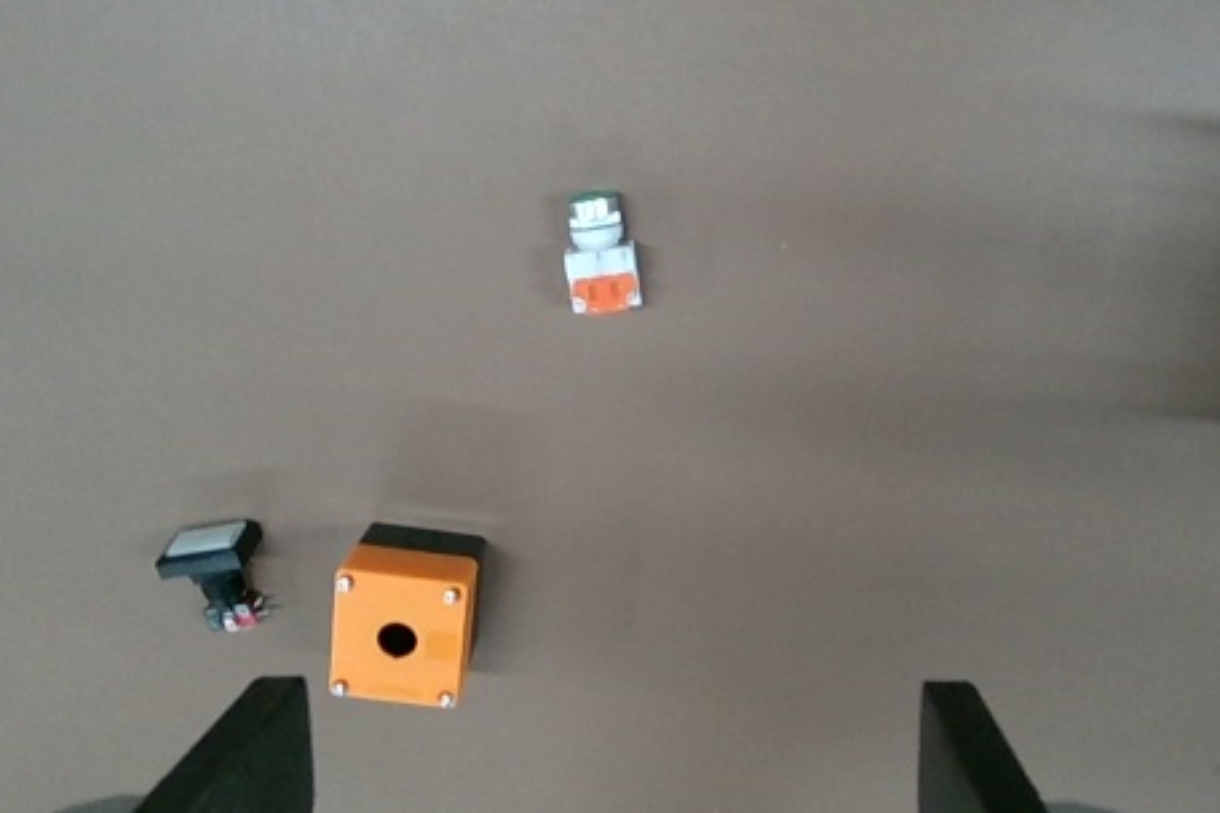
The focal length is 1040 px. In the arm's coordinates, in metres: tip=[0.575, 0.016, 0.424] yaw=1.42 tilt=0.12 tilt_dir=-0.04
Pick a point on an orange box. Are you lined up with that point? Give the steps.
Orange box: at (408, 584)
Spot straight below the gripper: (651, 304)
Error right in the picture ≈ -0.134 m
Error up in the picture ≈ -0.142 m
Picture right, in the arm's axes = (cos(yaw), sin(yaw)) = (cos(1.42), sin(1.42)) = (0.150, 0.989)
Picture up, in the arm's axes = (-sin(yaw), cos(yaw)) = (-0.989, 0.150)
Move = error right × picture right + error up × picture up = -0.134 × (0.150, 0.989) + (-0.142) × (-0.989, 0.150) = (0.120, -0.154) m
Target = tip + move = (0.575, 0.016) + (0.120, -0.154) = (0.695, -0.138) m
Distance to move = √(0.120² + (-0.154)²) = 0.195 m
Lined up (within 0.02 m)? 0.195 ≥ 0.02, so no
